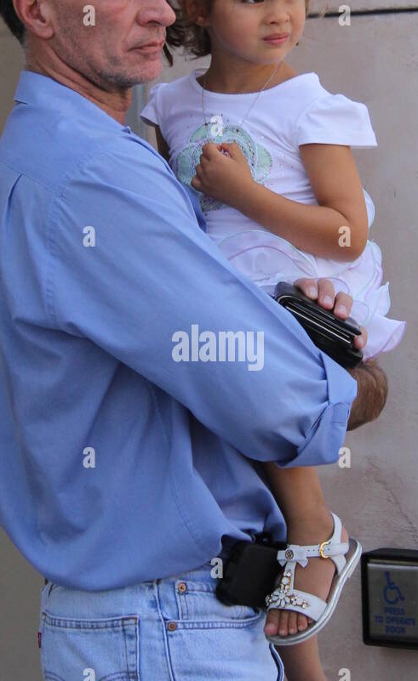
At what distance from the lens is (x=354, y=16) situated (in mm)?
3385

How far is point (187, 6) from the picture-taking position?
97.6 inches

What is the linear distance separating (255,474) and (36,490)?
34 cm

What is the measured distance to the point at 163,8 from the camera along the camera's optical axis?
6.67 ft

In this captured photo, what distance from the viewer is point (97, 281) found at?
1822 millimetres

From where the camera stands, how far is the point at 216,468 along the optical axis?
197cm

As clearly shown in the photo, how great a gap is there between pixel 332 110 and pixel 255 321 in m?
0.74

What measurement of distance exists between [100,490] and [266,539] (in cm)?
31

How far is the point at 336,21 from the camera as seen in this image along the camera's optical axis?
134 inches

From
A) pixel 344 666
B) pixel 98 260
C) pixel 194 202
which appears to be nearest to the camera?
pixel 98 260

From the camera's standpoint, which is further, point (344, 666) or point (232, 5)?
point (344, 666)

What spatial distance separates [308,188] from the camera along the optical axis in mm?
2436

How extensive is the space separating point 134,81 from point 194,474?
63cm

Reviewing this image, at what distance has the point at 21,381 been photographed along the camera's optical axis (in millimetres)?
1939

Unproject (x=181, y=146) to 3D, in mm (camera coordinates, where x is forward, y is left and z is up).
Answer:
(2509, 52, 367)

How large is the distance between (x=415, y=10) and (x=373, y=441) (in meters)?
1.10

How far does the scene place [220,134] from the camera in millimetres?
2443

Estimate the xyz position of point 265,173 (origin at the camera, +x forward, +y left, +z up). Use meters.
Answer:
(2.41, -0.10, 0.30)

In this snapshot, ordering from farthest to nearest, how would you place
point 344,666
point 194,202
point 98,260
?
point 344,666
point 194,202
point 98,260

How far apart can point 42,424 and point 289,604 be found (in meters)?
0.47

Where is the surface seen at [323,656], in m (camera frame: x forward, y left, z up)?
(3.51, -0.31, -0.85)

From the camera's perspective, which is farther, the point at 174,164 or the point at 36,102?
the point at 174,164
